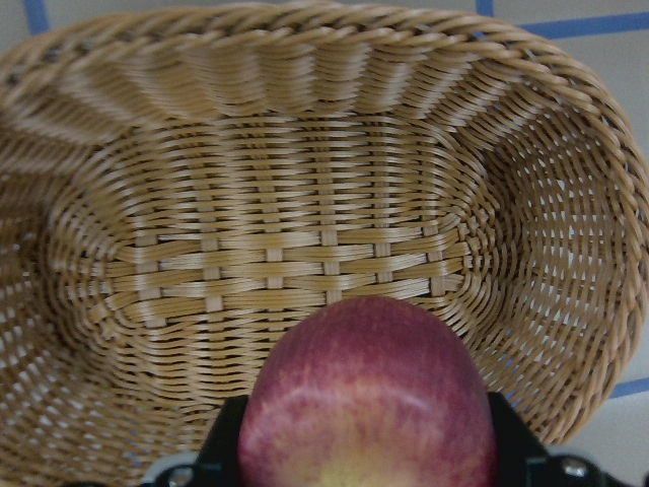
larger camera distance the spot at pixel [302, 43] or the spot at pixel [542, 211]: The spot at pixel [542, 211]
